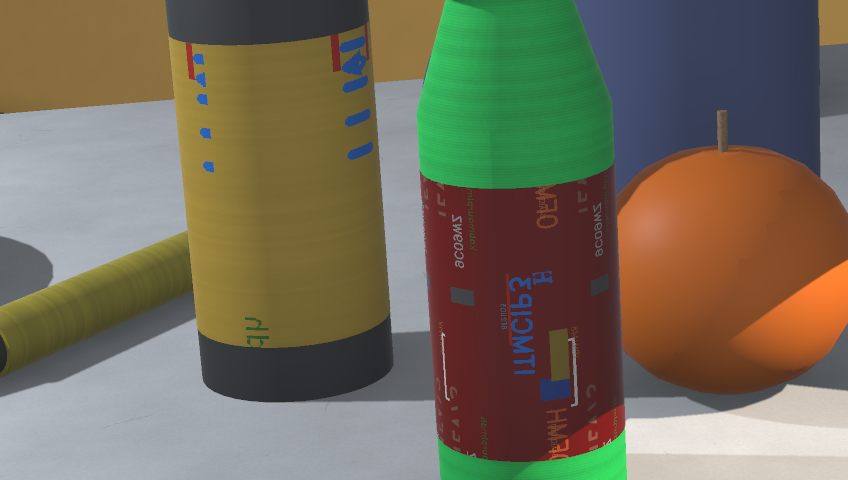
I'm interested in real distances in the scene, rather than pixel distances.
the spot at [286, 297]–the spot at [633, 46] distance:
0.12 m
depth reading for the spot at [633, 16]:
0.57 m
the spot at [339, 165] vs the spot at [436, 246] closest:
the spot at [436, 246]
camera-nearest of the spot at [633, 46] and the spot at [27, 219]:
the spot at [633, 46]
